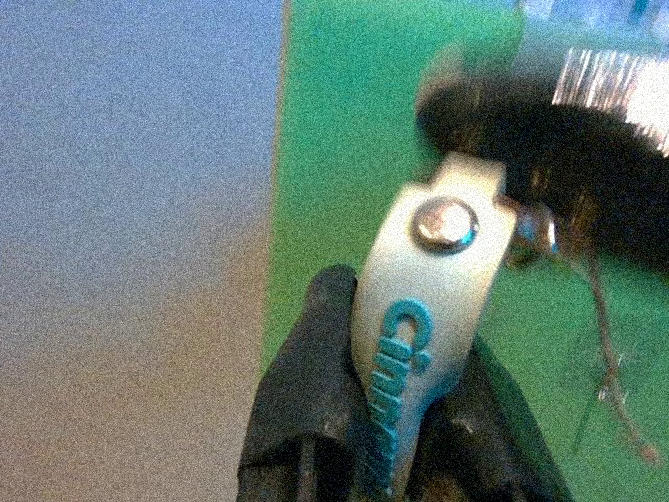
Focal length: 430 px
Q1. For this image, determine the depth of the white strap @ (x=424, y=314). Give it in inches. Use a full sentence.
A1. The camera sees the white strap @ (x=424, y=314) at a depth of 2.3 in.

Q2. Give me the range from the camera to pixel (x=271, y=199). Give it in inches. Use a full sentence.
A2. The camera depth at pixel (x=271, y=199) is 8.0 in.

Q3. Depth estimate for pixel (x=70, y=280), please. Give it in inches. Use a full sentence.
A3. The distance between the lens and pixel (x=70, y=280) is 8.7 in.

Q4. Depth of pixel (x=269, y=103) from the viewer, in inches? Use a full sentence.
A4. The distance between the lens and pixel (x=269, y=103) is 7.3 in.

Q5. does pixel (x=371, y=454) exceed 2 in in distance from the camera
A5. Yes.

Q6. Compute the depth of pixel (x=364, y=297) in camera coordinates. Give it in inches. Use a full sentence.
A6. Pixel (x=364, y=297) appears at a camera distance of 2.5 in.

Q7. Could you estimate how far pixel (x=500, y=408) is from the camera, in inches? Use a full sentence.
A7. The depth of pixel (x=500, y=408) is 2.3 in.

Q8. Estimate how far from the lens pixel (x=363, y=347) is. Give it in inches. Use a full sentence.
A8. The photo places pixel (x=363, y=347) at a depth of 2.4 in.

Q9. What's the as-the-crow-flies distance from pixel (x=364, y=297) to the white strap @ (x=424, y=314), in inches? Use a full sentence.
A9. Measured point to point, pixel (x=364, y=297) and the white strap @ (x=424, y=314) are 0.4 in apart.

